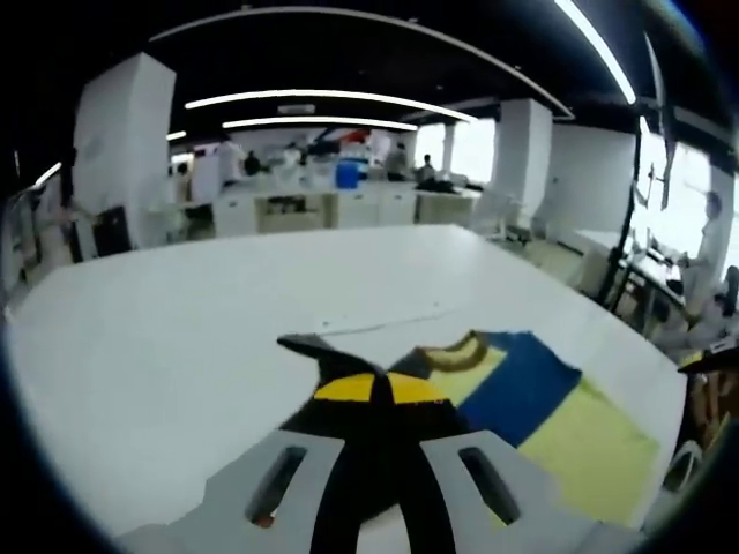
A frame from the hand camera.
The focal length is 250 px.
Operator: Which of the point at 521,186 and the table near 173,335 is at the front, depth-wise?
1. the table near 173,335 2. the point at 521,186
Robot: 1
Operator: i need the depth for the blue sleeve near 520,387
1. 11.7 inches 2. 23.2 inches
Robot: 1
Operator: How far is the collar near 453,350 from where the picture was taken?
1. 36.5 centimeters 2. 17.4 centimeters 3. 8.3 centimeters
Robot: 1
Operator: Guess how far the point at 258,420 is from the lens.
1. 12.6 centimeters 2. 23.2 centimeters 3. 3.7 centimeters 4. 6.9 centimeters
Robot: 2
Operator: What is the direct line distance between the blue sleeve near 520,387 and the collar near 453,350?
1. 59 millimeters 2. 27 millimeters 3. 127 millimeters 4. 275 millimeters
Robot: 3
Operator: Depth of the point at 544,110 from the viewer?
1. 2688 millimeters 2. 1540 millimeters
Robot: 1
